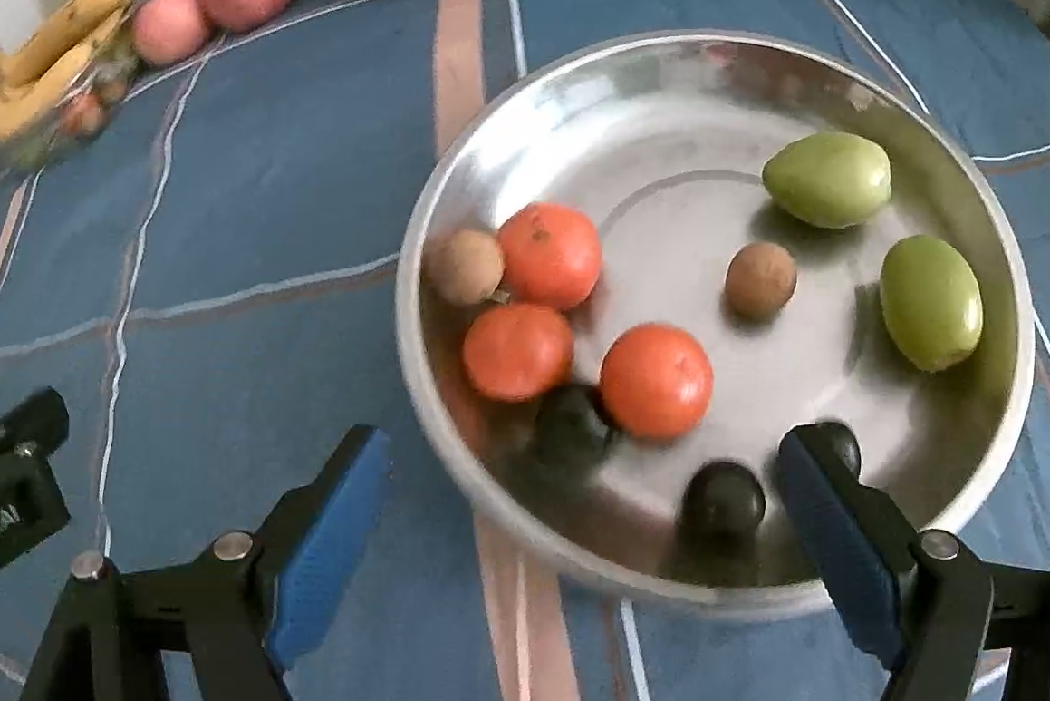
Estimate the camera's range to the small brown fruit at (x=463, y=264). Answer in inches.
6.9 in

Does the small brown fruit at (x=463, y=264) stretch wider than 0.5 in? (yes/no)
yes

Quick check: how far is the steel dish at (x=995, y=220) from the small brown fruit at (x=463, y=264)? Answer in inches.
7.8 in

